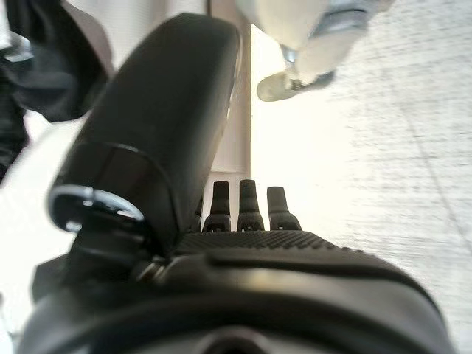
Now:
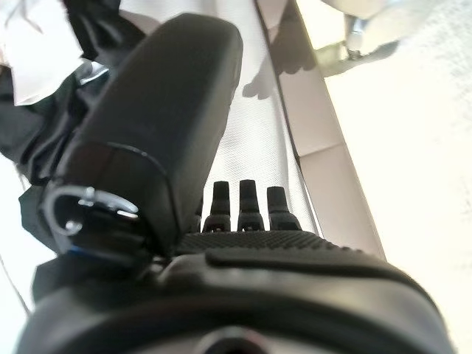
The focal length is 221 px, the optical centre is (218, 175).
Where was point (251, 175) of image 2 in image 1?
hidden
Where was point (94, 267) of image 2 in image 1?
on the gripper
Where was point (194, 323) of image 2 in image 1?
on the gripper
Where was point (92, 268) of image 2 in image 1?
on the gripper
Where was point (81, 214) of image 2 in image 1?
on the gripper
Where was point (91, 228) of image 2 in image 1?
on the gripper
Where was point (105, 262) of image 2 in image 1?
on the gripper
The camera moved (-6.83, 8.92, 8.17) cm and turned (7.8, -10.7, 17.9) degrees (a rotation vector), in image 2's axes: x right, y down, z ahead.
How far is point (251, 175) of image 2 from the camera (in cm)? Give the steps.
Same point in image 1: hidden, so can't triangulate
Estimated depth: about 36.9 cm
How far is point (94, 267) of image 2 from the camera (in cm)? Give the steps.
Same point in image 1: it moves with the camera, so can't triangulate
Estimated depth: about 5.2 cm
